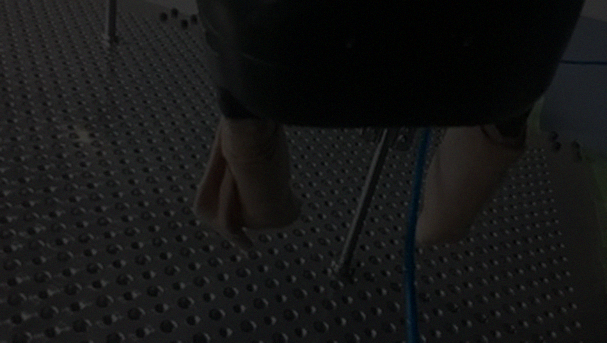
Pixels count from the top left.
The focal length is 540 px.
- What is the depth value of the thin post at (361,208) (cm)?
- The depth of the thin post at (361,208) is 34.9 cm.
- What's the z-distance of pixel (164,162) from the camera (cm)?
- Pixel (164,162) sits 44.4 cm from the camera.
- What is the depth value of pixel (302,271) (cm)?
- The distance between the camera and pixel (302,271) comes out to 36.8 cm.
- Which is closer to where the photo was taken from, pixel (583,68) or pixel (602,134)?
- Of pixel (583,68) and pixel (602,134), the lower depth value goes to pixel (602,134).
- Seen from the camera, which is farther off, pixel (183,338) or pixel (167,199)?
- Comparing how far pixel (183,338) and pixel (167,199) are from the camera, the farther is pixel (167,199).
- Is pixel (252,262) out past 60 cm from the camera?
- No.
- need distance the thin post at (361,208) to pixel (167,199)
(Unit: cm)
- From the thin post at (361,208) to pixel (167,199) it is 14.9 cm.
